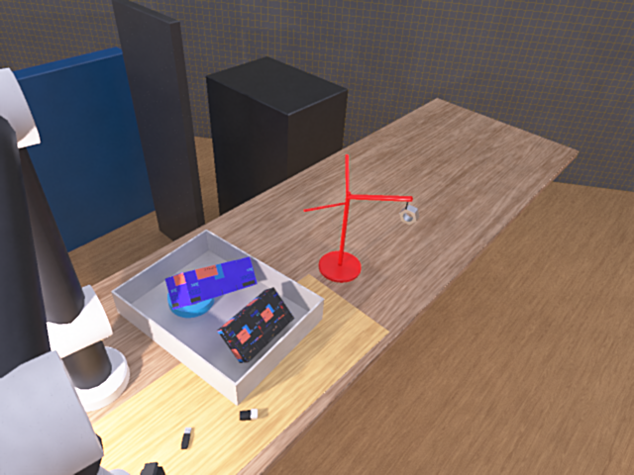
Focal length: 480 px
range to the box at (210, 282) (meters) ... 1.09
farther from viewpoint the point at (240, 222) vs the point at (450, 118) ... point at (450, 118)
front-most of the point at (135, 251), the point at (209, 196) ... point at (135, 251)
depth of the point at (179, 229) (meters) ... 2.44
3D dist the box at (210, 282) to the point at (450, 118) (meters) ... 1.43
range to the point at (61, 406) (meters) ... 0.38
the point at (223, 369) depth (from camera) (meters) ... 1.05
